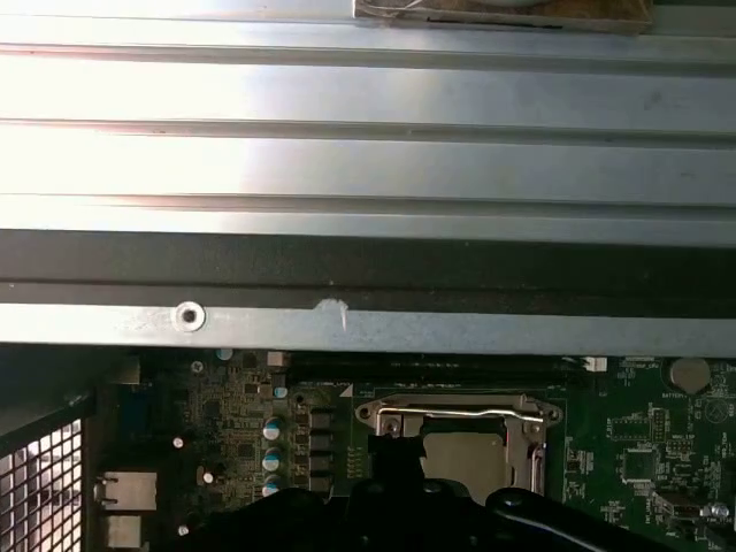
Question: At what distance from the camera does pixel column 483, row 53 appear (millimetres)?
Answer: I'd estimate 251 mm.

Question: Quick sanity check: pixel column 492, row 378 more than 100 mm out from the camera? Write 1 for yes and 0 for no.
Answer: 1

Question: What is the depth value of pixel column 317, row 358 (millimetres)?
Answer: Roughly 225 mm from the viewpoint.

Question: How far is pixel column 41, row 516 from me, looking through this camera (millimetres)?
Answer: Depth: 165 mm.

